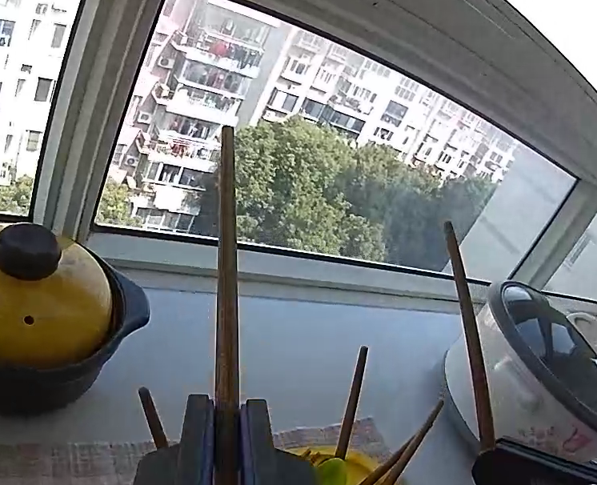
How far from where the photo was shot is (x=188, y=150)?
0.522 m

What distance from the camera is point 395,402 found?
0.552 metres

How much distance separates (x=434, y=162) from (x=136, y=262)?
0.436m

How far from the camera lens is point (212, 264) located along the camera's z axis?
584 millimetres

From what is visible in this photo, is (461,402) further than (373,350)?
No

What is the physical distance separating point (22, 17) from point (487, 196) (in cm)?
72.5

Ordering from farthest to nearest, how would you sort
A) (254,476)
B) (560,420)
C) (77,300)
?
(560,420), (77,300), (254,476)

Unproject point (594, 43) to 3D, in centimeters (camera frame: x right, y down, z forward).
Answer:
(52.4, -35.0, 69.6)

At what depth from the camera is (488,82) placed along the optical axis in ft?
1.795

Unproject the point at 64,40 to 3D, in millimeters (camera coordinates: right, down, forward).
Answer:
(-205, -191, 388)

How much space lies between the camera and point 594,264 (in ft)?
4.007

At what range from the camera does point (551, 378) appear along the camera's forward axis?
0.453 meters

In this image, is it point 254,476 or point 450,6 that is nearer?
point 254,476

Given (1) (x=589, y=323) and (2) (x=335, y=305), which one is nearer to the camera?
(1) (x=589, y=323)

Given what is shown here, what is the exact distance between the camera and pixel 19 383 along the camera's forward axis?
0.911 feet

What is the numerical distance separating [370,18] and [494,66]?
0.192 metres

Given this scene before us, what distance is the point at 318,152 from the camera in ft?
1.964

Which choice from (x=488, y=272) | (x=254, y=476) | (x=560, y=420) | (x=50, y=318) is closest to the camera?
(x=254, y=476)

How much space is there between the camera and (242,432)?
10.4 cm

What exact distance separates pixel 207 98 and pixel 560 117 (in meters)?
0.510

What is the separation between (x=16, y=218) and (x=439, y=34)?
49.0 cm

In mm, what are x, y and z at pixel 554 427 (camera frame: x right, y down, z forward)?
(281, 187, 450)

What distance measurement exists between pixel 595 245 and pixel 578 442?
89.5cm
